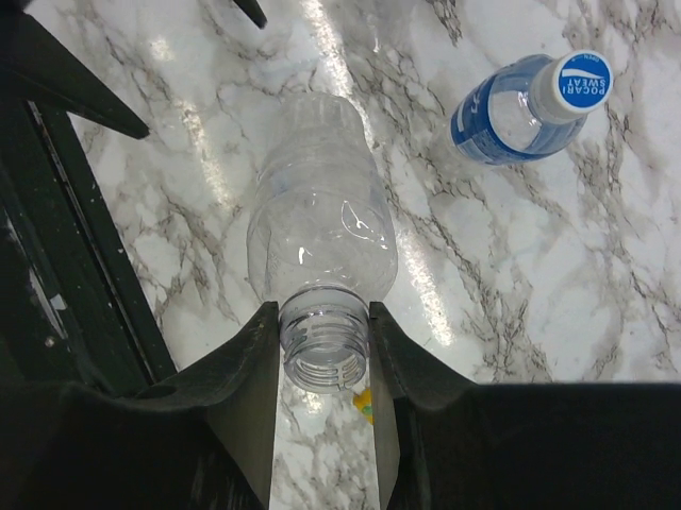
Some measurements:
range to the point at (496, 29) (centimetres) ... 38.8
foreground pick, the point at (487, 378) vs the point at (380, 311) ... point at (380, 311)
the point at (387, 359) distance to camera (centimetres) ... 9.5
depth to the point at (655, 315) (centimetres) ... 41.4
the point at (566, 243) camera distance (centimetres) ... 40.8
